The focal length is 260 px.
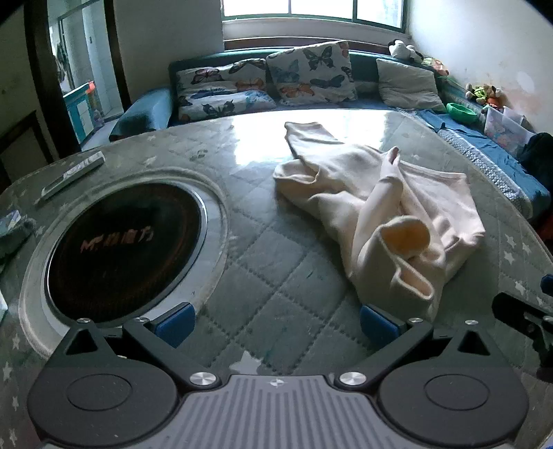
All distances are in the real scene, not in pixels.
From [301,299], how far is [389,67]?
7.079 ft

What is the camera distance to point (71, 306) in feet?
0.680

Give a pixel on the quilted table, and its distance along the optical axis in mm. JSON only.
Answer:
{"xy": [263, 263], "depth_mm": 243}

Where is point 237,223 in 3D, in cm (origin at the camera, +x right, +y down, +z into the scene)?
(-4.5, -2.4, 28.2)

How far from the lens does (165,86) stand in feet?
4.733

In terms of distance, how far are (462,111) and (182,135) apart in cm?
202.8

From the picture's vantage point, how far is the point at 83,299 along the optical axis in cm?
21.5

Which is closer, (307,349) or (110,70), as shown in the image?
(307,349)

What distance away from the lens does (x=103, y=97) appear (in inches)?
94.80

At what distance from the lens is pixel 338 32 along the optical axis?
187.5 centimetres

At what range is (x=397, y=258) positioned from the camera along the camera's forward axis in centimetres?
17.1

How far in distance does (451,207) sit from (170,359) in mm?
362

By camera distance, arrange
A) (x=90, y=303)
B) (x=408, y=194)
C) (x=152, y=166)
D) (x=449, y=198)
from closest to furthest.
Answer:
(x=90, y=303) → (x=408, y=194) → (x=449, y=198) → (x=152, y=166)

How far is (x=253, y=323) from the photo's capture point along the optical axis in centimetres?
20.2

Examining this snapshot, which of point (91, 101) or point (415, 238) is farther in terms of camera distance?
point (91, 101)

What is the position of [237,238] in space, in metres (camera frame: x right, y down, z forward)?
(-0.043, -0.006, 0.267)

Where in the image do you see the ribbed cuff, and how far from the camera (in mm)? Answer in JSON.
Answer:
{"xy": [404, 238], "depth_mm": 193}

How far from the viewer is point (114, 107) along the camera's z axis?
260.0 cm

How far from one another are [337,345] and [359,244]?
8.5 centimetres

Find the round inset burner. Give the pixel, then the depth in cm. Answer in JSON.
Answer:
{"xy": [124, 249], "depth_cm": 26.2}
